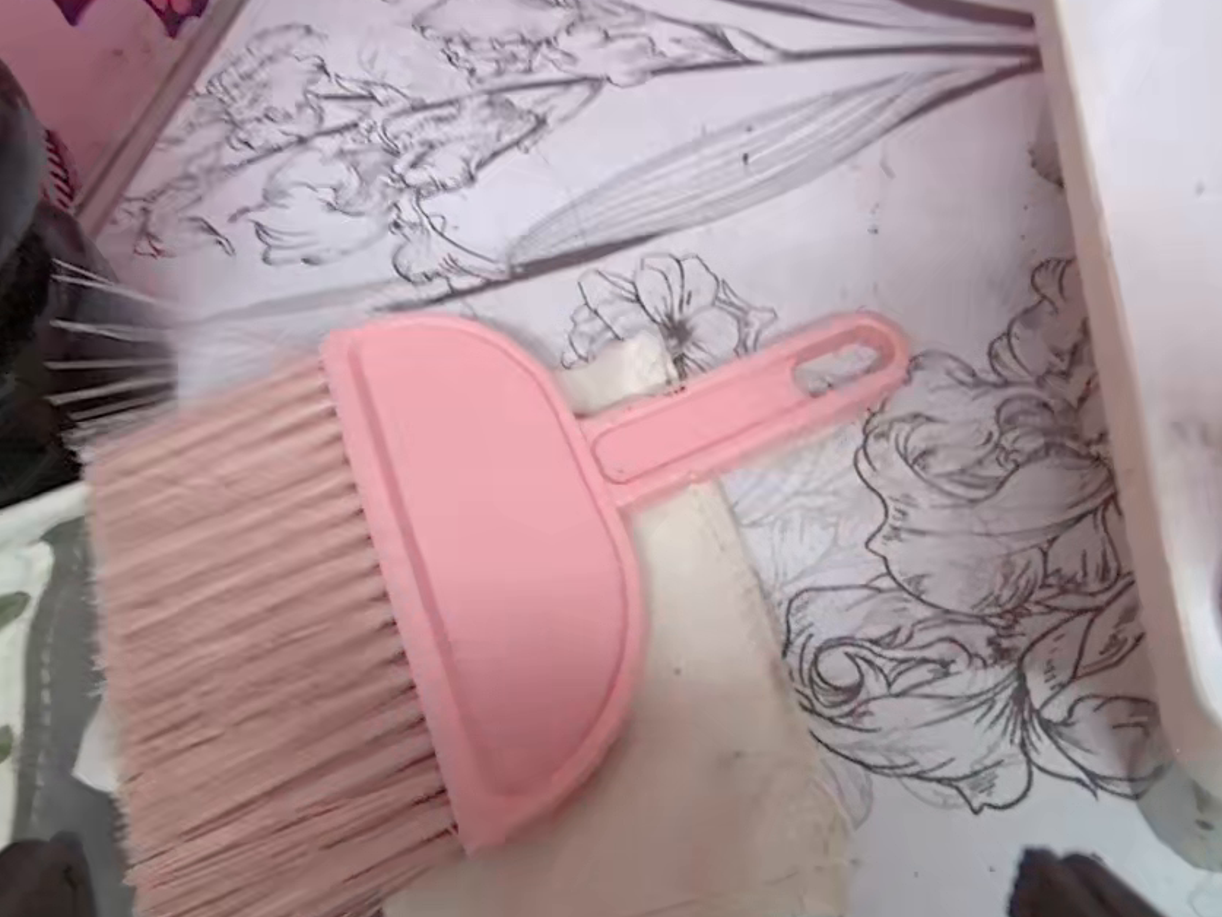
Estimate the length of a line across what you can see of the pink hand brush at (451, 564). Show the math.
Actual size ≈ 11.2 cm
Endpoints: (321, 358), (587, 777)
Size in pixels = √((587 - 321)² + (777 - 358)²) = 496 px
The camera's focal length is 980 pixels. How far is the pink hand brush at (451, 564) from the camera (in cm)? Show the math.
Distance = focal length × actual size / size in pixels = 980 × 11.2 / 496 = 22.1 cm
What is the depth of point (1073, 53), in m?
0.203
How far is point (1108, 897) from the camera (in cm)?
8.4
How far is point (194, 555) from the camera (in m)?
0.219
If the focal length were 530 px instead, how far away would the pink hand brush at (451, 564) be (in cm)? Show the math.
Distance = focal length × actual size / size in pixels = 530 × 11.2 / 496 = 12.0 cm
